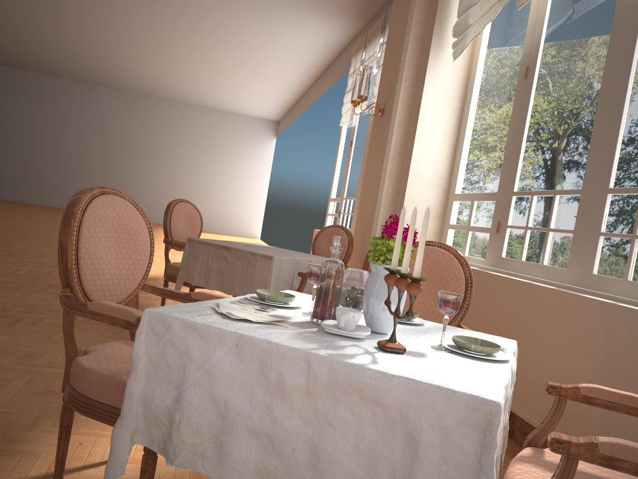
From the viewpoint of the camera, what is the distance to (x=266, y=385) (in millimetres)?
1121

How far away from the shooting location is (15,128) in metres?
17.0

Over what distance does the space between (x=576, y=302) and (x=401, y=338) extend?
57.7 inches

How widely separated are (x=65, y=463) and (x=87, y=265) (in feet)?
2.31

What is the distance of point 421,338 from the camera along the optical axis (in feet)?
4.68

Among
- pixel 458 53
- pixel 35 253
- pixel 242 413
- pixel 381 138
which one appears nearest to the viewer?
pixel 242 413

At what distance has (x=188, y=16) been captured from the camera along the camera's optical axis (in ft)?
30.9

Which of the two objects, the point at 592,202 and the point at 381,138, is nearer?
the point at 592,202

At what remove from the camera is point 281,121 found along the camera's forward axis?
17858mm

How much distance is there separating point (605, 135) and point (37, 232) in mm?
8751

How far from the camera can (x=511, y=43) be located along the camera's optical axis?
376 centimetres

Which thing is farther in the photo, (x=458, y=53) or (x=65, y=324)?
(x=458, y=53)

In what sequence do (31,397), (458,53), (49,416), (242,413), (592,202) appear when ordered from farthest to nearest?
(458,53) → (592,202) → (31,397) → (49,416) → (242,413)

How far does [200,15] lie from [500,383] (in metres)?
9.46

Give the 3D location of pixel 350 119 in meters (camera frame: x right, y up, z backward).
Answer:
(0.44, 1.79, -7.80)

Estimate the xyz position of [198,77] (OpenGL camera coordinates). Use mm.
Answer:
(-3024, 4240, -13859)

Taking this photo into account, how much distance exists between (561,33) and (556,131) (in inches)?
23.5

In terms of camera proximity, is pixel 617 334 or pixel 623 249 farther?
pixel 623 249

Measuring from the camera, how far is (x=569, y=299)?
2.55 metres

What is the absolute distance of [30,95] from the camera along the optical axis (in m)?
17.0

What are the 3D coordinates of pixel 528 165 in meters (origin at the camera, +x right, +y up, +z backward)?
(1.27, 0.49, -3.34)

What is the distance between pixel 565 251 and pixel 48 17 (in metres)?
11.3

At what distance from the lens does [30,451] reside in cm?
188
